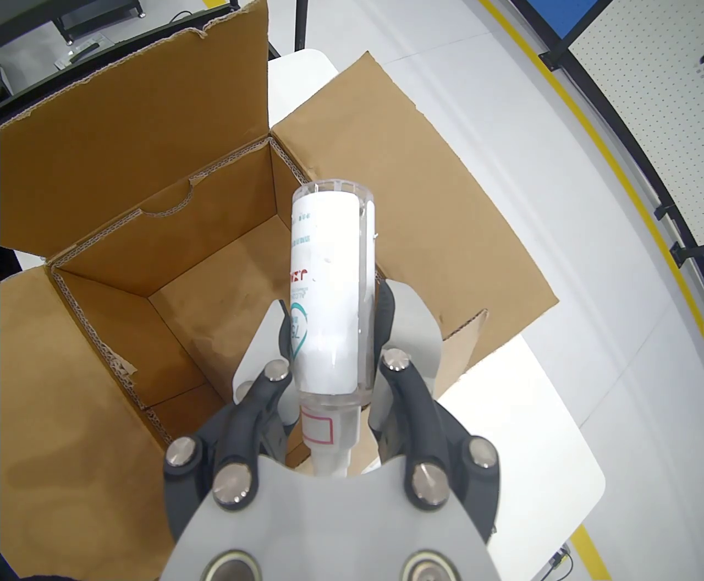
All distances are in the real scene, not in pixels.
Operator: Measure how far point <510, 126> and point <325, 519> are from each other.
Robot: The distance is about 187.1 cm.
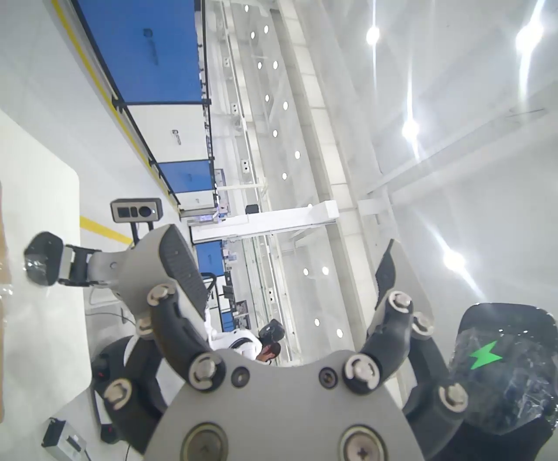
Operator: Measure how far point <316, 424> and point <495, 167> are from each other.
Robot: The distance is about 432.0 cm.
